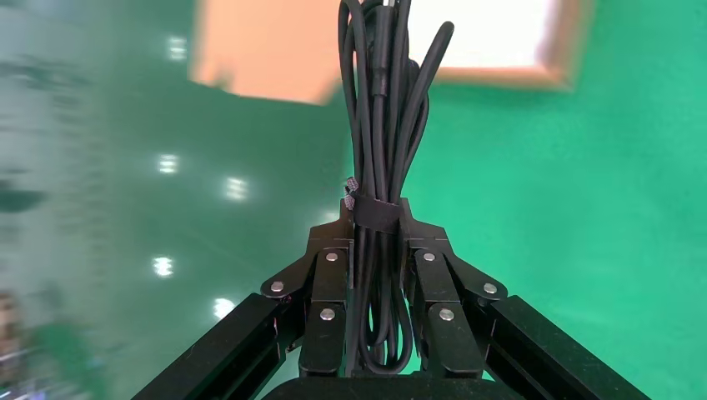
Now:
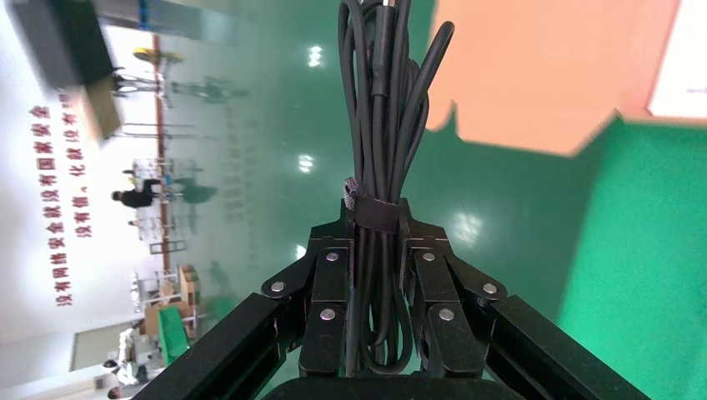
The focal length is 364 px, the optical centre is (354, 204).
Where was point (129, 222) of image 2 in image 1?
out of view
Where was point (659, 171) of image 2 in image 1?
hidden
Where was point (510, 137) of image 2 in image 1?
[270, 90]
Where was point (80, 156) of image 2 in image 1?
out of view
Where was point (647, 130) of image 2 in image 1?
hidden
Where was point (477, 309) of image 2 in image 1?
on the gripper
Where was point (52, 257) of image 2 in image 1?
out of view
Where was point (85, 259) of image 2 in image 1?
out of view
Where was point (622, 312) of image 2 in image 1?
hidden
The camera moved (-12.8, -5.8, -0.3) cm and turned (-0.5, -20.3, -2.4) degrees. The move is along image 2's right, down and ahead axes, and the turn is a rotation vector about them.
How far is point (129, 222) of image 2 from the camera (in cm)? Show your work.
Match in image 1: out of view, so can't triangulate
Depth by eye ≈ 521.9 cm
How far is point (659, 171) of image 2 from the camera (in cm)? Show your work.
Match in image 1: hidden, so can't triangulate
Depth by eye ≈ 32.7 cm
